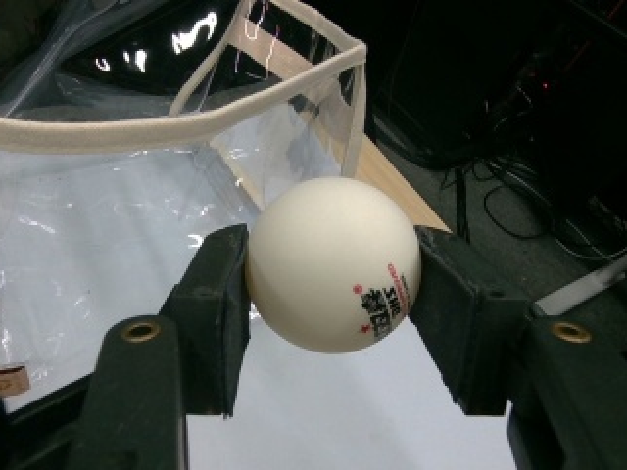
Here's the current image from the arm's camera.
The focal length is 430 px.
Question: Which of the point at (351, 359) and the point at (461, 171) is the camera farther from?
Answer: The point at (461, 171)

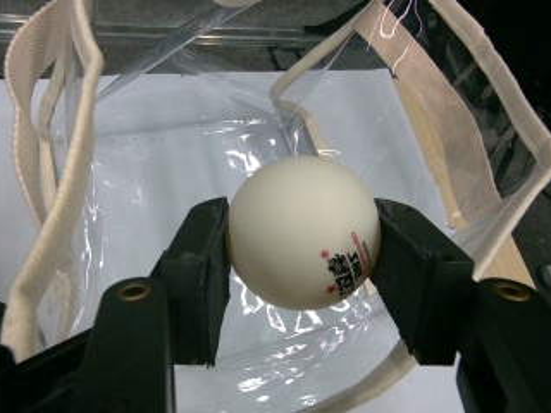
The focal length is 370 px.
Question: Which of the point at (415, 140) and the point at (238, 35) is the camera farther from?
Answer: The point at (238, 35)

